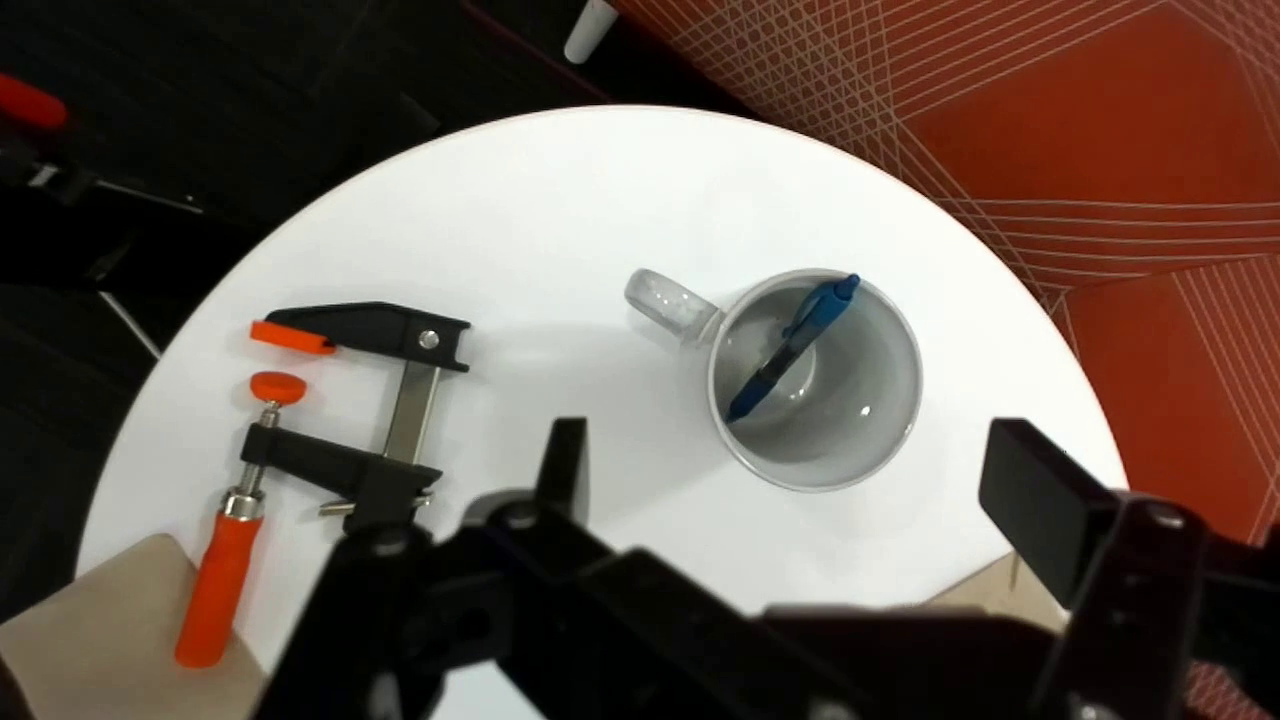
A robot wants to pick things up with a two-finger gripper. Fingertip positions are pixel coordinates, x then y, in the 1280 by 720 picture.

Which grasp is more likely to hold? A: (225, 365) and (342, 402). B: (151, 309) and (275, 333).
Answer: A

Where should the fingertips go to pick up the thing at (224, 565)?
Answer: [[303, 514], [335, 403]]

